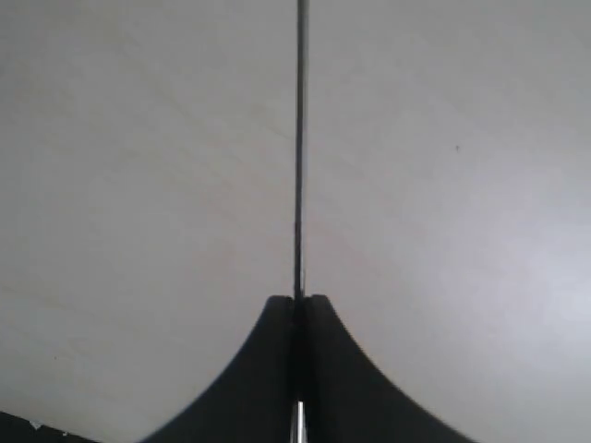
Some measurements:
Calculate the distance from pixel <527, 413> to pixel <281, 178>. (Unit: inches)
9.5 inches
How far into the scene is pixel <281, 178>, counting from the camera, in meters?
0.209 meters
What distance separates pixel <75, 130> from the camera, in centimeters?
18.6 centimeters
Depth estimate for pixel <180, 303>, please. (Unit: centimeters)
22.6 centimeters
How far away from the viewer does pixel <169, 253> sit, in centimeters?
21.4 centimeters
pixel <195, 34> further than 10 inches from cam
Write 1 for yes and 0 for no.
0
